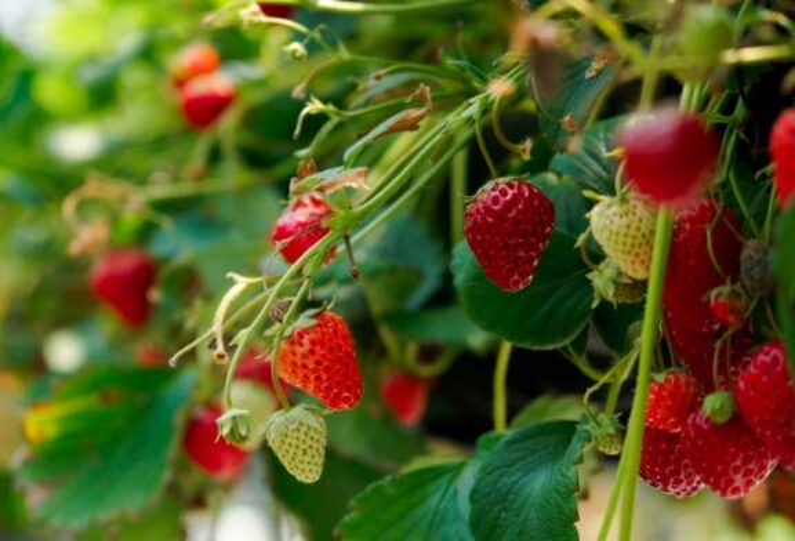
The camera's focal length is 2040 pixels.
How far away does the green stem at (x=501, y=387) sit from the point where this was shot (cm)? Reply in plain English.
Close to 72.3 centimetres.
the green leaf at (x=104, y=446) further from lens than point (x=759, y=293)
Yep
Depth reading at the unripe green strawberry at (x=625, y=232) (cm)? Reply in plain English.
Approximately 56.2 centimetres.
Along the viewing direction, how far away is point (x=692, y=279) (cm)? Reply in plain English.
56.9 centimetres.
